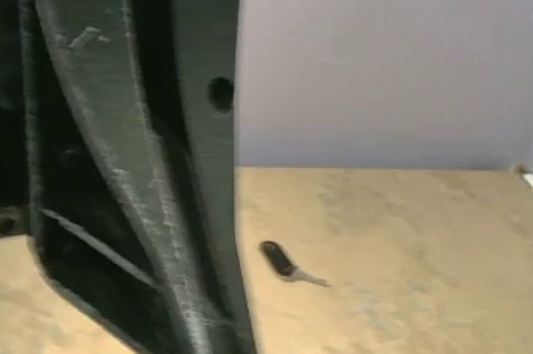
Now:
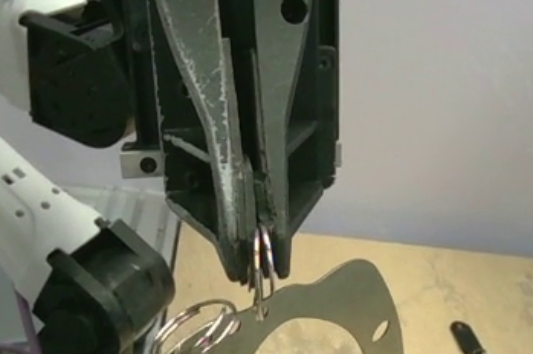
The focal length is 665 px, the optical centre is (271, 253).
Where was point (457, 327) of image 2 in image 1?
[267, 247]
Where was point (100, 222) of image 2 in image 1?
out of view
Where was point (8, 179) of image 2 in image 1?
out of view
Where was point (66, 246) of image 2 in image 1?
out of view
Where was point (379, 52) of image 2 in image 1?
out of view
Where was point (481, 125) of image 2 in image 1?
[269, 36]
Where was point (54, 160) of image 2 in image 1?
out of view
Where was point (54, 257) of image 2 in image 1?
out of view
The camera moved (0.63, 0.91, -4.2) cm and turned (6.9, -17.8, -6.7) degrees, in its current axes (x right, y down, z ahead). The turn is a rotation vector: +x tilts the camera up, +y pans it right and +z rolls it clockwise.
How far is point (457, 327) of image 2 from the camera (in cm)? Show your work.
Same point in image 1: (267, 247)
Lens distortion: small
Corrected for the turn = (267, 247) rotated by (-6.9, 17.8, 6.7) degrees = (476, 342)
Parallax in x = 476 - 457 = 19 px
Pixels from centre = 476 - 271 = 205 px
Depth = (focal length · move right - pixels from centre · move ahead) / parallax = (665 · 0.63 - 205 · (-4.2)) / 19 = (418.95 - (-861)) / 19 = 1279.95 / 19 = 67.4 cm
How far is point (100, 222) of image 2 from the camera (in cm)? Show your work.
Same point in image 1: out of view, so can't triangulate
Depth by eye ≈ 46.2 cm
